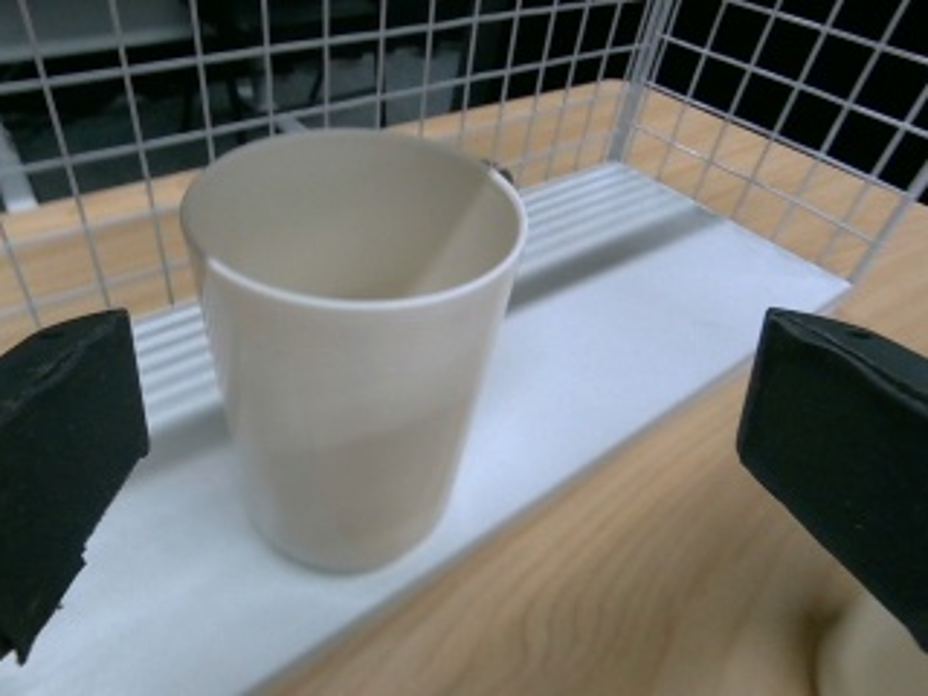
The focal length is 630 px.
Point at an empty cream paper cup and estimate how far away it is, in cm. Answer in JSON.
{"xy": [355, 349], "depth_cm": 11.5}
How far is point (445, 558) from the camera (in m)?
0.183
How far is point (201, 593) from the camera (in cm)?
16.9
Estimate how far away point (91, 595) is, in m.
0.167
